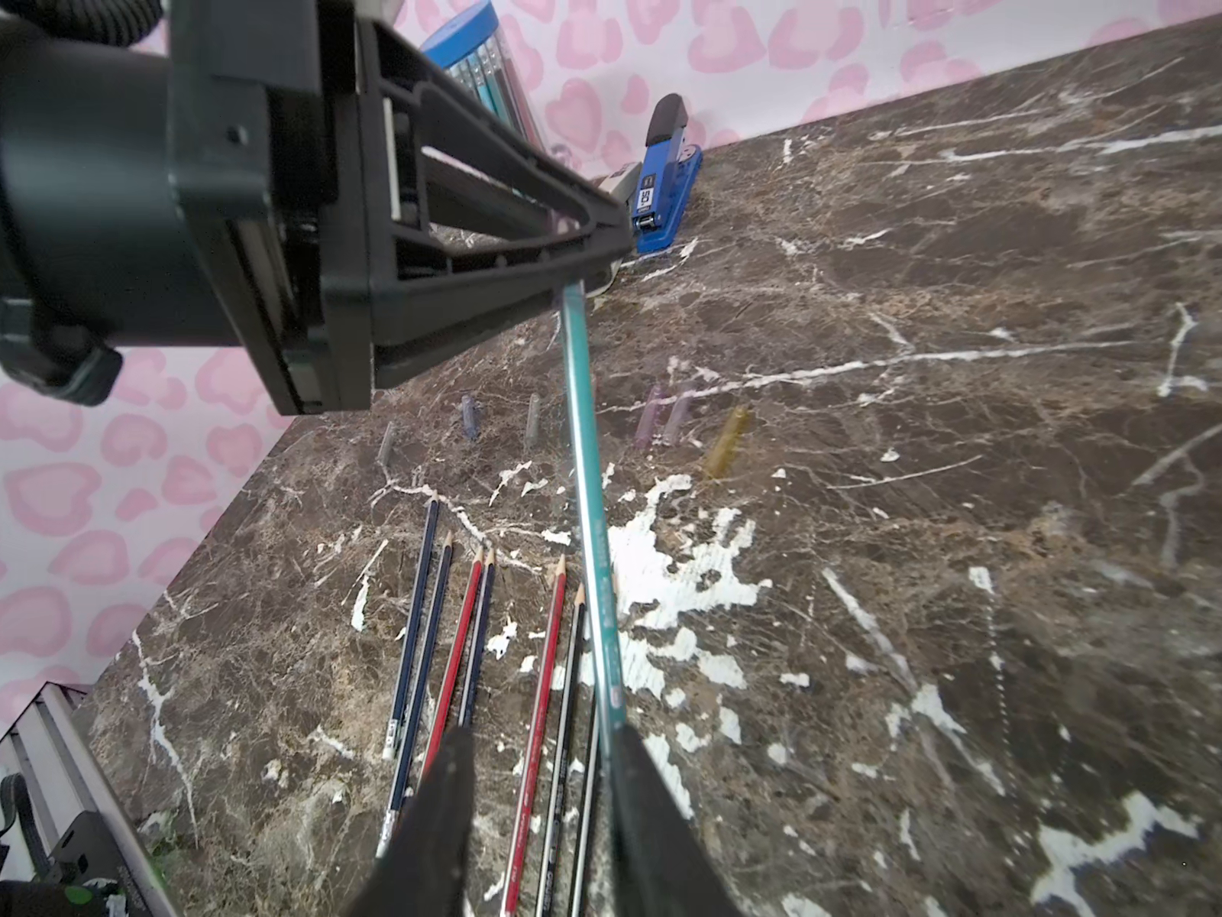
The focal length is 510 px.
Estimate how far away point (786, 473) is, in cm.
28.5
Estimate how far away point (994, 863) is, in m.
0.171
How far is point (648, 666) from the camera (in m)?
0.260
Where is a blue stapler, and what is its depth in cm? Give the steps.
Position in the image: (670, 160)
Edges: (653, 251), (683, 104)
Size in the image = sqrt((683 - 653)^2 + (251 - 104)^2) = 150 px
True size: about 14.6 cm
Distance = focal length * true size / size in the image = 510 * 14.6 / 150 = 49.6 cm
